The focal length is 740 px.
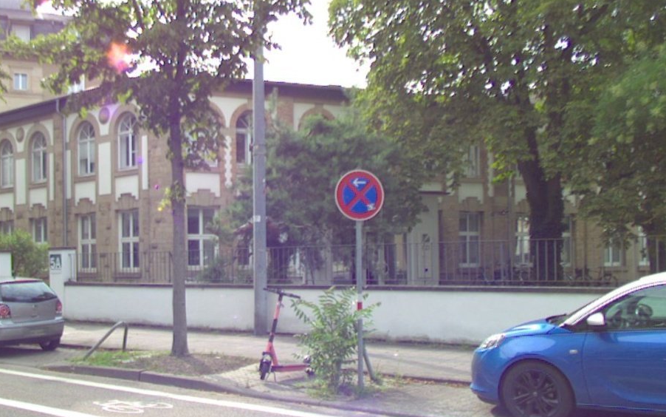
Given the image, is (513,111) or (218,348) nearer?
(218,348)

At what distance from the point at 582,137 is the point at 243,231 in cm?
974

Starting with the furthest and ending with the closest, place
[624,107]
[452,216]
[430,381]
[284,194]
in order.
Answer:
[452,216] → [284,194] → [624,107] → [430,381]

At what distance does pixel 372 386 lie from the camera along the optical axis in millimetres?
9180

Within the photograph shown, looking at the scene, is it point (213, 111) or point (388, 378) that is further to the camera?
point (213, 111)

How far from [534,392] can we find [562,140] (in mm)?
13602

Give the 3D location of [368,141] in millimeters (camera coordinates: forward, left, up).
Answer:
(20772, -890, 1752)

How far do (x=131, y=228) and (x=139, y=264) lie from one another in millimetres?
1513

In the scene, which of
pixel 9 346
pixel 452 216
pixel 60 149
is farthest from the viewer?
pixel 452 216

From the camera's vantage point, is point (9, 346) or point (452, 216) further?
point (452, 216)

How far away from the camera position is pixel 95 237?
88.2ft

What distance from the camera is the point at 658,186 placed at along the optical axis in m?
18.9

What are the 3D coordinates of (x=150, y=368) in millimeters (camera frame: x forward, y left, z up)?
(10234, 2611, -2228)

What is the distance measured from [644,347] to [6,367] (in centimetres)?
931

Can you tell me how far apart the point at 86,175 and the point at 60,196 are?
59.5 inches

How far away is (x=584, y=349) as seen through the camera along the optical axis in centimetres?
721

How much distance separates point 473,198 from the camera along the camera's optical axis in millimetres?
31793

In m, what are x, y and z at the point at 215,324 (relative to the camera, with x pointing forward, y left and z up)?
(15.67, 2.53, -2.43)

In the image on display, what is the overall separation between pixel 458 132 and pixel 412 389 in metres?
13.2

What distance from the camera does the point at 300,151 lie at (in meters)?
21.8

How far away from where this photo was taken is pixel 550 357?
7.32m

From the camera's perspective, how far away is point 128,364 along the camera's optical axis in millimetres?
11001

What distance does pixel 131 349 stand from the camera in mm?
13073
